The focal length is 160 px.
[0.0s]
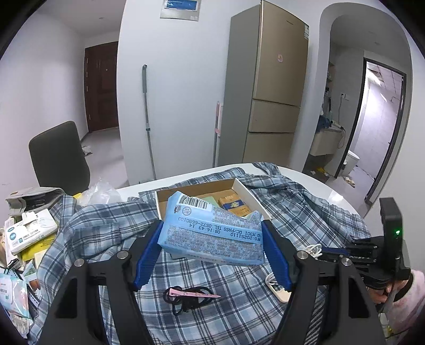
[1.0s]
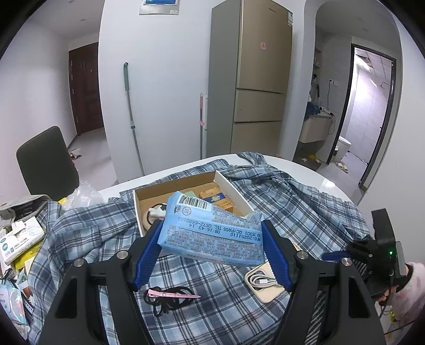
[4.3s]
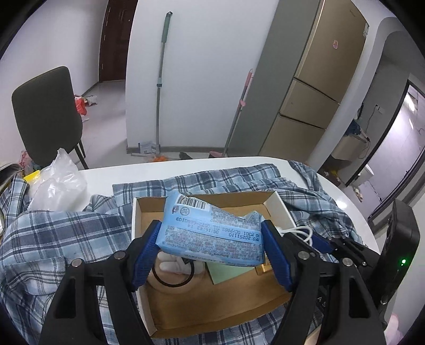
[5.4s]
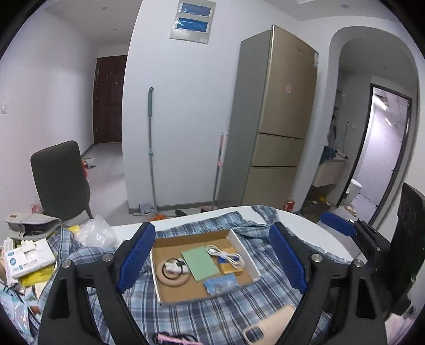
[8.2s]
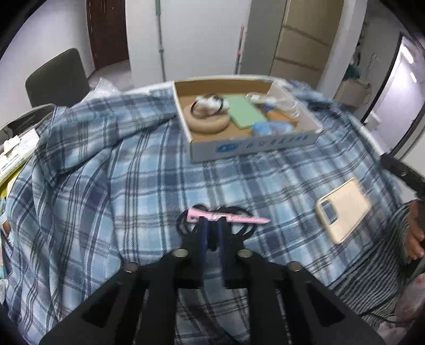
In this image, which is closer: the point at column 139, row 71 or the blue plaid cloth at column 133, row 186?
blue plaid cloth at column 133, row 186

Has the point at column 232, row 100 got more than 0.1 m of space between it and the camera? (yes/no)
Yes.

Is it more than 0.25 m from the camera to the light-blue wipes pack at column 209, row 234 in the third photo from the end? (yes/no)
No.

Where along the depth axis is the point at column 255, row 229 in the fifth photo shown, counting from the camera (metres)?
0.173

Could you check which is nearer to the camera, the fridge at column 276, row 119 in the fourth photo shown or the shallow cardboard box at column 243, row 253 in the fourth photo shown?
shallow cardboard box

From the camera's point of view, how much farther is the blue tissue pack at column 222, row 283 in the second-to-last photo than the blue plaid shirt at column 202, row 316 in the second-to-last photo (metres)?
0.056

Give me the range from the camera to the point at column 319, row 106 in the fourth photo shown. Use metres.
1.213

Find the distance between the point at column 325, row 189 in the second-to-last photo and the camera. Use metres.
2.316

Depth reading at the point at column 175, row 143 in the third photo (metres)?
1.400

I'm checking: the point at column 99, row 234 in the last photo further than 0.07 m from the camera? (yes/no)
Yes.

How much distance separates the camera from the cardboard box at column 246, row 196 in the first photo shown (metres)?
0.444

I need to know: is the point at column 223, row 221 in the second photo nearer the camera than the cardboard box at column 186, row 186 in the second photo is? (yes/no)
Yes.

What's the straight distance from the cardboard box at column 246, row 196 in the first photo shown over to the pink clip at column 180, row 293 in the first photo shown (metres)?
0.304

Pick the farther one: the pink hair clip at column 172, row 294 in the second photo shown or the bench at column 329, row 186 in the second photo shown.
bench

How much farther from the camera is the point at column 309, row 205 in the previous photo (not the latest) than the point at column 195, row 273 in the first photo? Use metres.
1.810

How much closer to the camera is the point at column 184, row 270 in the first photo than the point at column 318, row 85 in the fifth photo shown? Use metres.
0.843

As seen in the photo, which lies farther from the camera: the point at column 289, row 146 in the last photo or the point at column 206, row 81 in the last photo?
point at column 206, row 81 in the last photo

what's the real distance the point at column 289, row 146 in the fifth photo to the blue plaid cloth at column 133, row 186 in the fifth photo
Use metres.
0.246

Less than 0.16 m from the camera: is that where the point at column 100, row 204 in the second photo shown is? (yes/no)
No.

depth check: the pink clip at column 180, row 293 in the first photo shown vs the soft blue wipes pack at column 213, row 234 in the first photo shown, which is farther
pink clip

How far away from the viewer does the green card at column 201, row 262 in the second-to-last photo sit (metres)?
0.386

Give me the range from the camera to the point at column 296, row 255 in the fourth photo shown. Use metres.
0.074

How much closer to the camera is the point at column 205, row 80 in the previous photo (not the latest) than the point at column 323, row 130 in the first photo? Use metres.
0.373

